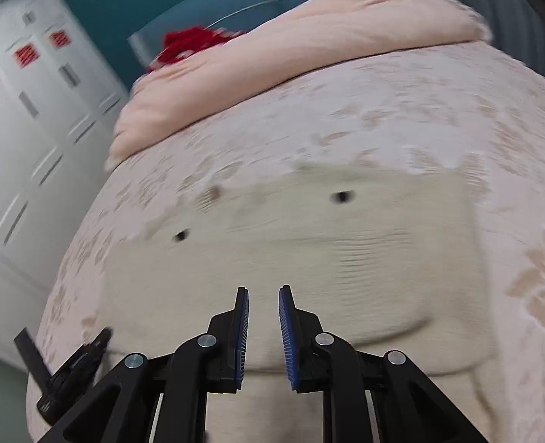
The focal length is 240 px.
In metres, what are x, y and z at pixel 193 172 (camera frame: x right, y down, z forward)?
(-0.159, -0.102, 0.460)

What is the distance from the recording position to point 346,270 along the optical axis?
20.9cm

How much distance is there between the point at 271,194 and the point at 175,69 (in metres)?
0.880

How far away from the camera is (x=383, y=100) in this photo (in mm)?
382

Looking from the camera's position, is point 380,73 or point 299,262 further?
point 380,73

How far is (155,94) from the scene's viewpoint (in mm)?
689

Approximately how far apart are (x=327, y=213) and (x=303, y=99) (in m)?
0.361

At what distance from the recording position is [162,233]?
365 mm

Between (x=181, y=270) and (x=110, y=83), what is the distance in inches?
81.00

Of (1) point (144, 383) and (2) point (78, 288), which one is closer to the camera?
(1) point (144, 383)

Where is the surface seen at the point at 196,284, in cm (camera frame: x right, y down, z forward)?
(-9.0, 7.4, 26.7)

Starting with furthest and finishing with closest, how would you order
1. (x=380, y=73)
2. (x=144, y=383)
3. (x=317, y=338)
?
(x=380, y=73) > (x=317, y=338) > (x=144, y=383)

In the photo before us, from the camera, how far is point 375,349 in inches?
6.07

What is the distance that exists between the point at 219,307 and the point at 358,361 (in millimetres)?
195

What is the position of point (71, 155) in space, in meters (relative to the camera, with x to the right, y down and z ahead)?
(-1.257, -0.447, 1.057)

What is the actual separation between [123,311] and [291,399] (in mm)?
275

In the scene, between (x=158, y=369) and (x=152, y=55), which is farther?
(x=152, y=55)

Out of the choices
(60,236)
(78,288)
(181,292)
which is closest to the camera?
(181,292)

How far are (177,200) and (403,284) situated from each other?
1.250ft

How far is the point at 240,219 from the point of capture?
0.309 metres

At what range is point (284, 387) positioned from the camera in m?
0.158

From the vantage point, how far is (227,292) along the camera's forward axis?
24.4cm

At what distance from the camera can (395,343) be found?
0.151 m
